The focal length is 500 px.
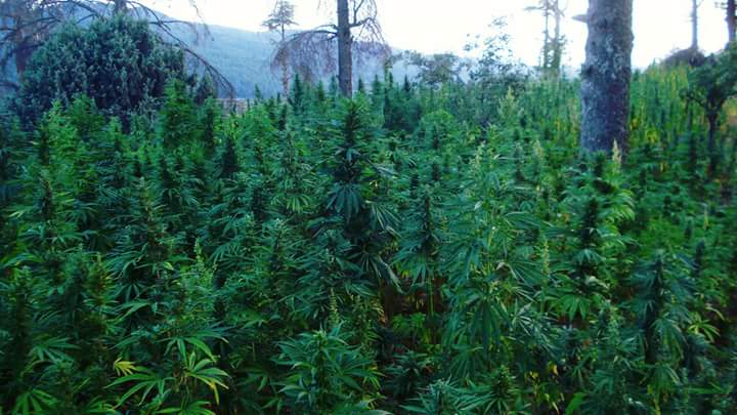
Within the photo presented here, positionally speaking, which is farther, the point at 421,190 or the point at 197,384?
the point at 421,190

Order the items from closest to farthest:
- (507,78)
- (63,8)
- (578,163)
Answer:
(578,163) < (507,78) < (63,8)

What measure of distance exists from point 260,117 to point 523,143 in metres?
2.98

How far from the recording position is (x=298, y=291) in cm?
287

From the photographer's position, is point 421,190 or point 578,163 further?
point 578,163

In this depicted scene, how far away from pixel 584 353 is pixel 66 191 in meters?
3.91

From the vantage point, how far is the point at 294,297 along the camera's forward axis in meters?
2.86

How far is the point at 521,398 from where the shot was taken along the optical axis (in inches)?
103

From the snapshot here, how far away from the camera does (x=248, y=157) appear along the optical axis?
183 inches

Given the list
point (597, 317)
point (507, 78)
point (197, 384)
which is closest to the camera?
point (197, 384)

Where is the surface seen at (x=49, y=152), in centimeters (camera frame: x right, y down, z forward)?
(-275, -48, 429)

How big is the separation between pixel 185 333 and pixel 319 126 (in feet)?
6.88

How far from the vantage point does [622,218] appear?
4449 mm

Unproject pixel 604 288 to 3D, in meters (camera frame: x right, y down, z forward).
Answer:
(1.45, 0.50, 3.07)

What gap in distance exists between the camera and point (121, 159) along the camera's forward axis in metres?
4.66

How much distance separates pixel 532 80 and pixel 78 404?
532 inches

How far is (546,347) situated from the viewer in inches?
103

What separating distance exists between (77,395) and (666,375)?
2.75m

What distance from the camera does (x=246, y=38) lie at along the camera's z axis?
142 feet

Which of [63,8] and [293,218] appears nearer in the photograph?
[293,218]

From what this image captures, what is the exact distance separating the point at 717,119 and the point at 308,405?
9082mm

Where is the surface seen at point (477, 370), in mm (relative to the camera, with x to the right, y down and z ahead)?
(567, 846, 2588)

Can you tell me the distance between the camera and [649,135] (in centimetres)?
832
